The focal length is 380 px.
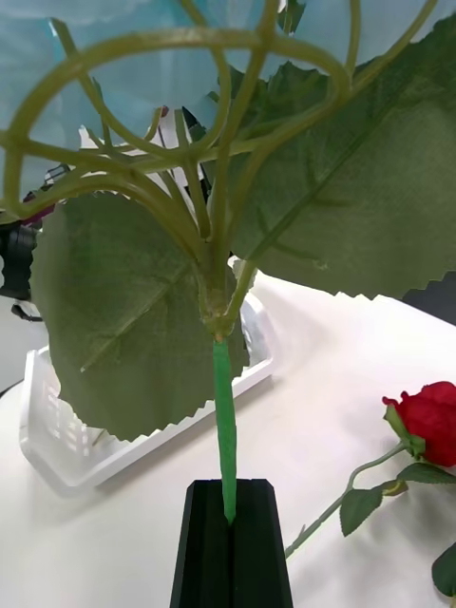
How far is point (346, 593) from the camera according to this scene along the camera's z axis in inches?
12.93

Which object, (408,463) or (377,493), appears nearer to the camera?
(377,493)

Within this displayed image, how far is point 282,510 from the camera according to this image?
40.6 centimetres

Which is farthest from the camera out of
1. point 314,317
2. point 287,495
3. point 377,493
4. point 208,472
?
point 314,317

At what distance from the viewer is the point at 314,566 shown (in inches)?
13.87

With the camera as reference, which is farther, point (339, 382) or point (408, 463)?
point (339, 382)

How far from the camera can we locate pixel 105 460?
19.82 inches

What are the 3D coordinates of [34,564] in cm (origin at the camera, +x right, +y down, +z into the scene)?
(-23.6, 32.5, 46.2)

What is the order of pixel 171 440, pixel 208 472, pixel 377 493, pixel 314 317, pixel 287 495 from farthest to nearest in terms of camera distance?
pixel 314 317
pixel 171 440
pixel 208 472
pixel 287 495
pixel 377 493

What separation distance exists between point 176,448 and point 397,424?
300 mm

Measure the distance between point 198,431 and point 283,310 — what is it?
0.909 ft

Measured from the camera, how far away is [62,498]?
48.3 cm

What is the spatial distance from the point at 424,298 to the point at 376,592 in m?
0.41

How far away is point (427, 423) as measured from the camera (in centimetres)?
35.1

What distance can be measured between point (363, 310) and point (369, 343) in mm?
80

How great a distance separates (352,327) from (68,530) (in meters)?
0.50

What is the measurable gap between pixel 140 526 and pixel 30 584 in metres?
0.14

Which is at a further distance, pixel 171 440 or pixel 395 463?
pixel 171 440

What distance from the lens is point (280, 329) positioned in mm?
654

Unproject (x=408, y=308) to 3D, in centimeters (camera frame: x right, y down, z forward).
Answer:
(28.9, 0.5, 58.2)

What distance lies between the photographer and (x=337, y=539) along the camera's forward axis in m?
0.36

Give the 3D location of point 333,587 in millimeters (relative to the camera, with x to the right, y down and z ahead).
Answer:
(100, 256, 335)

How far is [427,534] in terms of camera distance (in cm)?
34.1
